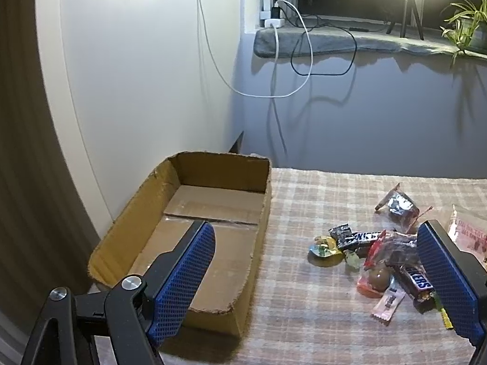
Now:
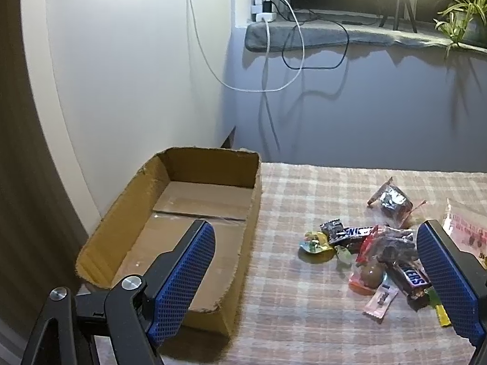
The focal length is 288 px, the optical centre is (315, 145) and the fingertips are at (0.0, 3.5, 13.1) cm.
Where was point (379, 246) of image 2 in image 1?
[387, 251]
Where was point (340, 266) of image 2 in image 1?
[349, 269]
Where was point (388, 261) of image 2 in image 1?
[395, 265]
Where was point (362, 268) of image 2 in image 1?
[370, 271]
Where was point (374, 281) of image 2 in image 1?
[381, 284]
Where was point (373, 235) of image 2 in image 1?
[381, 240]
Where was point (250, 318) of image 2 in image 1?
[261, 320]
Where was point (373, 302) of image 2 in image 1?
[381, 305]
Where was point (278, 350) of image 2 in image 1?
[287, 351]
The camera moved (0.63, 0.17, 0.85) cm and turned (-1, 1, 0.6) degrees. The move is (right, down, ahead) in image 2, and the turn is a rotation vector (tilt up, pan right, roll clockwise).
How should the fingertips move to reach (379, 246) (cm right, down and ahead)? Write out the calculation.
Same point in image 1: (387, 251)
Lens distortion: small
Without the rotation = (387, 251) rotated by (1, -1, -0.6) degrees = (382, 244)
Disparity in x = 382 - 379 = 3 px, too small to triangulate
Depth by eye ≈ 30.5 cm
Right of the camera ≈ 7.2 cm
Down from the camera ≈ 11.5 cm
Offset = (right, down, depth) - fingertips = (7.2, 11.5, 30.5) - (0.0, 3.5, 13.1) = (7.2, 8.0, 17.4) cm
If I closed now, would that point be between the fingertips? no
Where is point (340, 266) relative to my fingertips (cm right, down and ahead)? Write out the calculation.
Same point in image 1: (349, 269)
Lens distortion: small
Without the rotation = (349, 269) rotated by (1, -1, -0.6) degrees = (345, 263)
Disparity in x = 345 - 340 = 5 px, too small to triangulate
Depth by eye ≈ 31.7 cm
Right of the camera ≈ 3.0 cm
Down from the camera ≈ 14.2 cm
Offset = (right, down, depth) - fingertips = (3.0, 14.2, 31.7) - (0.0, 3.5, 13.1) = (3.0, 10.7, 18.6) cm
If I closed now, would that point be between the fingertips? no
